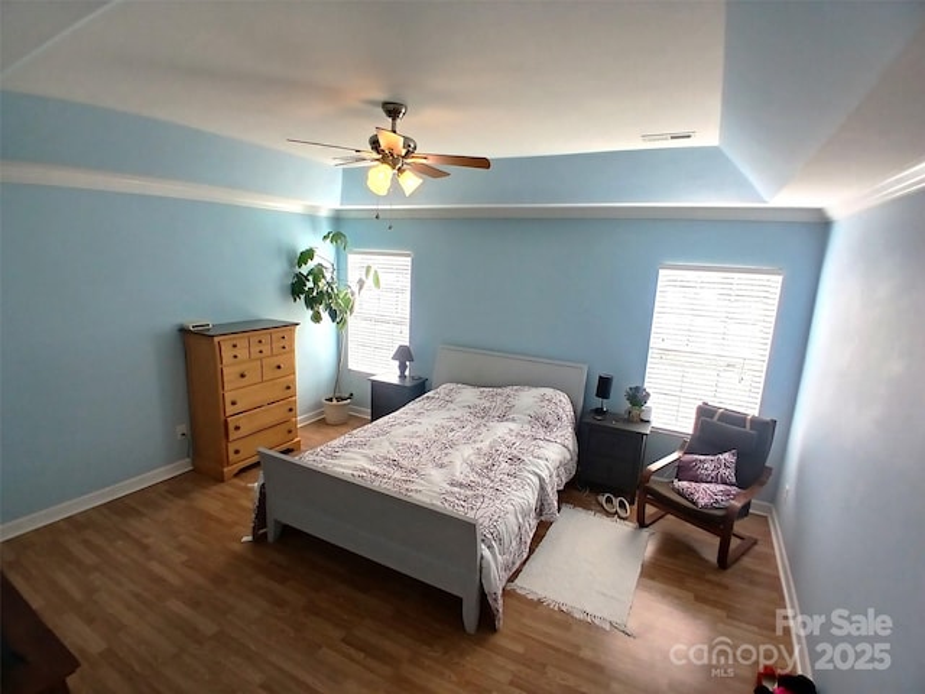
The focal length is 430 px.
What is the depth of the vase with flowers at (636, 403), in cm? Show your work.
Endpoints: (637, 385), (637, 421)
Real span ≈ 31.5 cm
Span in the image = 421 - 385 = 36 px
Distance from the camera = focal length · real span / span in the image = 430 · 31.5 / 36 = 376.2 cm
